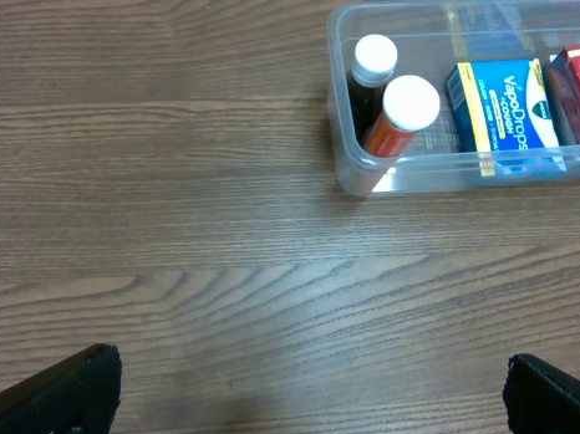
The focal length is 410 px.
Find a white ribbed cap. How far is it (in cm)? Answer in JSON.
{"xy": [375, 51], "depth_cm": 27.2}
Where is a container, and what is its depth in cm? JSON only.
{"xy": [452, 31], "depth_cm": 33.2}
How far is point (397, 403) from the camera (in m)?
0.328
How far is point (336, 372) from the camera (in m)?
0.329
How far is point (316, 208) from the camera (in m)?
0.362
